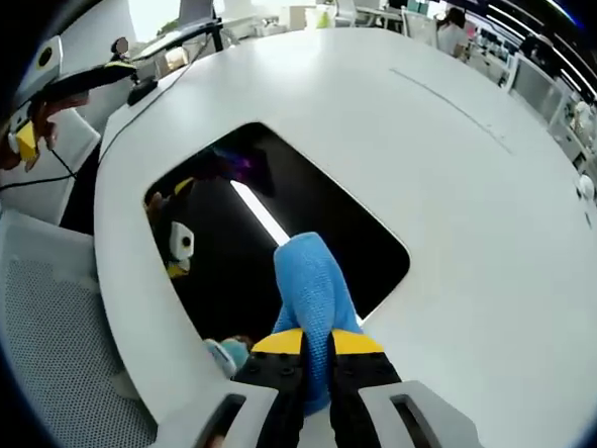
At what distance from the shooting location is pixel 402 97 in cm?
26.0

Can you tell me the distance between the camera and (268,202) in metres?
0.172

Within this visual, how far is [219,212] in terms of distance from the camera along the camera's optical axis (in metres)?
0.170

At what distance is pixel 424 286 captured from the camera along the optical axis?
0.135 m

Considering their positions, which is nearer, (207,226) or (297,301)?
(297,301)

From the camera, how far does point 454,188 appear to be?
17.6 centimetres

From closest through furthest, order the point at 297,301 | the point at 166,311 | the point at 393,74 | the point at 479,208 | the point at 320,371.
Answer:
the point at 320,371
the point at 297,301
the point at 166,311
the point at 479,208
the point at 393,74

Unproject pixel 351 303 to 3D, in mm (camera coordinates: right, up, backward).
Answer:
(31, -48, -119)

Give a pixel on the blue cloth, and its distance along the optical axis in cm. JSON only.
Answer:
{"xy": [310, 286], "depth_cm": 11.4}

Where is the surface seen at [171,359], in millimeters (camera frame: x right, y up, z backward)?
(-100, -102, -118)

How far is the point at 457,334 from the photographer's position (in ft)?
0.374

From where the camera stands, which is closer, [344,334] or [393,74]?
[344,334]

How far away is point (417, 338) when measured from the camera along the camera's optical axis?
0.118 m

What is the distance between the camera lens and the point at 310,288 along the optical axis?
113 millimetres

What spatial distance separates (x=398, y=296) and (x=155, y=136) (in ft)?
1.194

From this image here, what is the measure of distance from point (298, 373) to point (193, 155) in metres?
0.229

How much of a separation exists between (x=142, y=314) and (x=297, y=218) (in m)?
0.157

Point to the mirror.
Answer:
(224, 251)

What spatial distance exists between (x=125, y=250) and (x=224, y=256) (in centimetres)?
12.2

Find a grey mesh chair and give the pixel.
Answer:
(42, 332)
